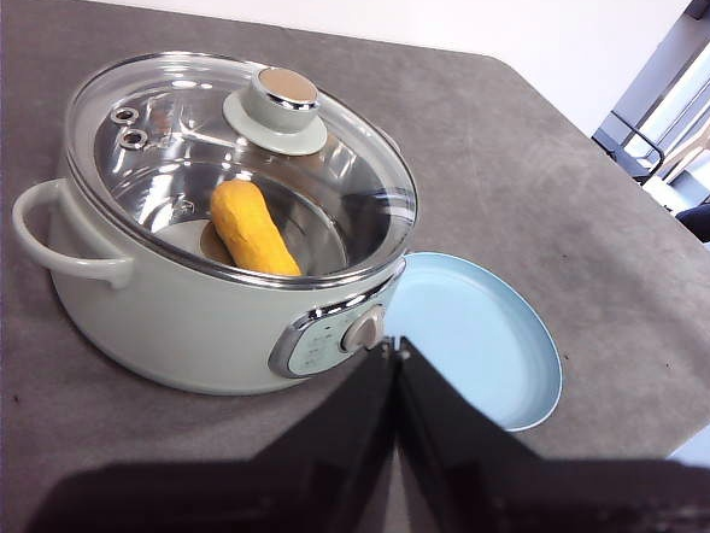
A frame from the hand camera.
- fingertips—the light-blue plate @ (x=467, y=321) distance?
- The light-blue plate @ (x=467, y=321) is 42.4 cm away.
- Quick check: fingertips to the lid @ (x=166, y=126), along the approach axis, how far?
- Estimated 27.1 cm.
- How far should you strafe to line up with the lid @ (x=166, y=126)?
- 15.8 cm left, approximately.
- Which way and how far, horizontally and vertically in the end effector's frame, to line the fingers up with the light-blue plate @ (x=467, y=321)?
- You'd move 7.3 cm right and 19.2 cm down.
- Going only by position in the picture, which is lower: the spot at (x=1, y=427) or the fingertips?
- The spot at (x=1, y=427) is lower in the picture.
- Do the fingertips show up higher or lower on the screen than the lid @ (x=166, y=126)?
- The fingertips are lower in the frame.
